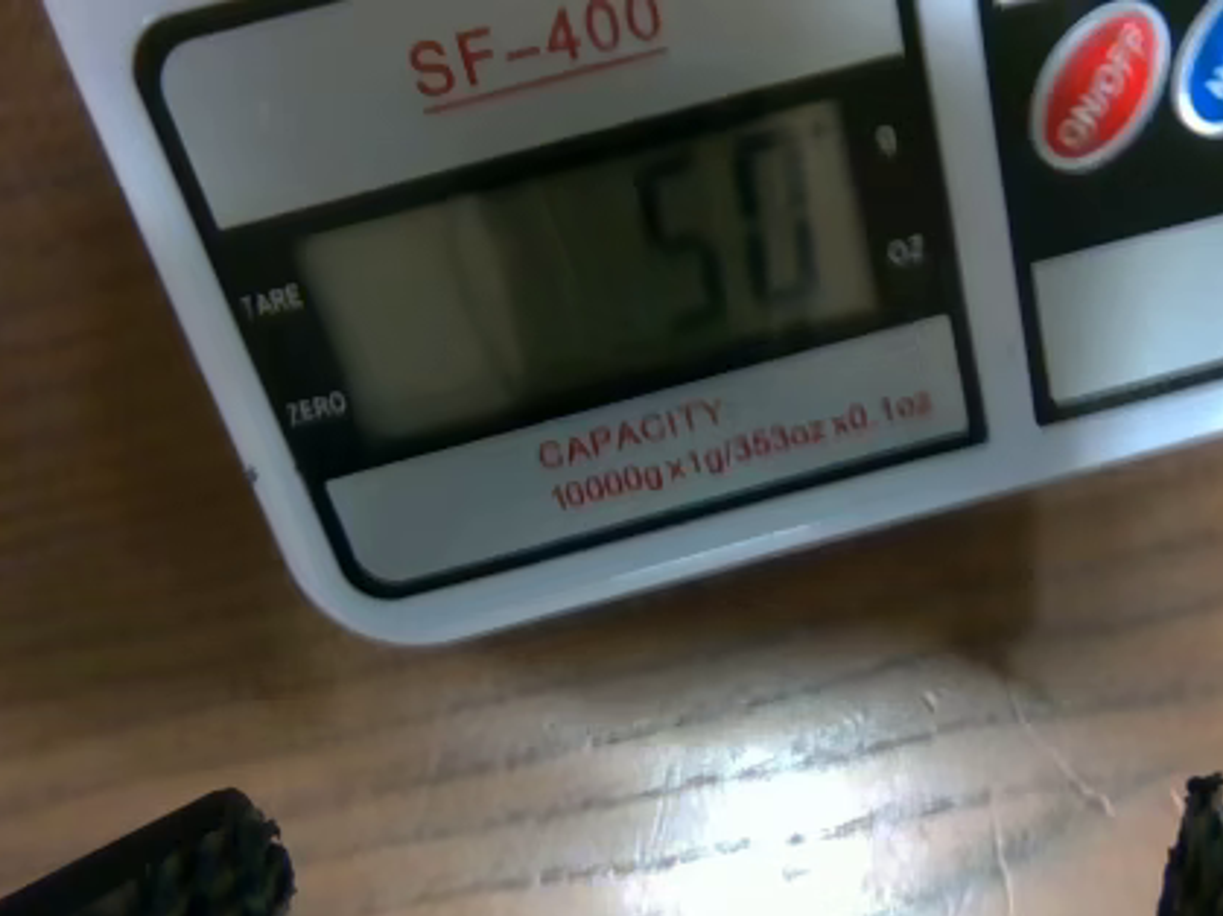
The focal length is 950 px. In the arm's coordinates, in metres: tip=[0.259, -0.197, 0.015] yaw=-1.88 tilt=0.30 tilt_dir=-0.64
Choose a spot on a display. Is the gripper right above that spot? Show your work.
Display: pixel (605, 275)
Where the gripper would land: (704, 748)
Gap right in the picture: about -0.011 m
Gap up in the picture: about 0.057 m
Picture right, in the arm's axes = (cos(yaw), sin(yaw)) = (cos(-1.88), sin(-1.88)) = (-0.304, -0.953)
Picture up, in the arm's axes = (-sin(yaw), cos(yaw)) = (0.953, -0.304)
Move = gap right * picture right + gap up * picture up = -0.011 * (-0.304, -0.953) + 0.057 * (0.953, -0.304) = (0.058, -0.007) m
New position = tip + move = (0.259, -0.197) + (0.058, -0.007) = (0.317, -0.204) m
Distance to move = sqrt(0.058^2 + (-0.007)^2) = 0.058 m
Lined up (within 0.02 m)? 0.058 >= 0.02, so no
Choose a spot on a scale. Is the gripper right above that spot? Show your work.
Scale: pixel (678, 287)
Where the gripper would land: (704, 748)
Gap right in the picture: about -0.004 m
Gap up in the picture: about 0.056 m
Picture right, in the arm's axes = (cos(yaw), sin(yaw)) = (cos(-1.88), sin(-1.88)) = (-0.304, -0.953)
Picture up, in the arm's axes = (-sin(yaw), cos(yaw)) = (0.953, -0.304)
Move = gap right * picture right + gap up * picture up = -0.004 * (-0.304, -0.953) + 0.056 * (0.953, -0.304) = (0.055, -0.013) m
New position = tip + move = (0.259, -0.197) + (0.055, -0.013) = (0.314, -0.210) m
Distance to move = sqrt(0.055^2 + (-0.013)^2) = 0.057 m
Lined up (within 0.02 m)? 0.057 >= 0.02, so no
